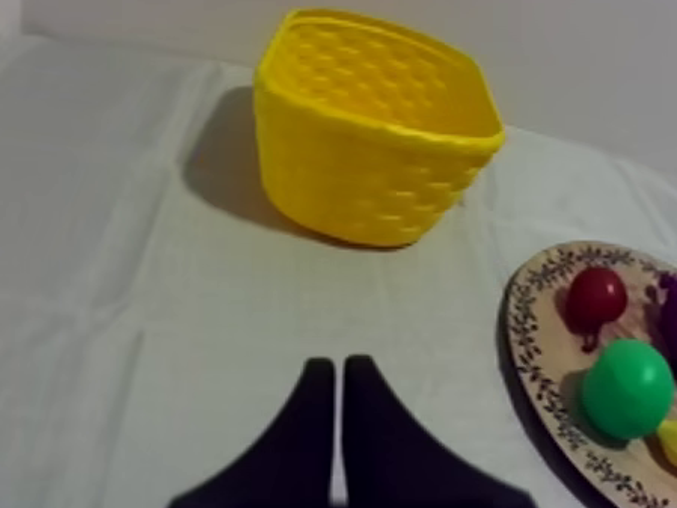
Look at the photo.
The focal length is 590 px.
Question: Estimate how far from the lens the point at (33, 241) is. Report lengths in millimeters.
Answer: 374 mm

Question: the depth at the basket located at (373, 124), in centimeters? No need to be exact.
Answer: 37 cm

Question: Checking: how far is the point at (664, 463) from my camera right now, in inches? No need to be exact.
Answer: 14 in

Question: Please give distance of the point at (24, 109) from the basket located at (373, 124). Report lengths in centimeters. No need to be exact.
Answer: 35 cm

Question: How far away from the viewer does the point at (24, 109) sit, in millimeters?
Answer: 492 mm

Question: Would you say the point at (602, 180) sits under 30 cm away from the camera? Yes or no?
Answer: no

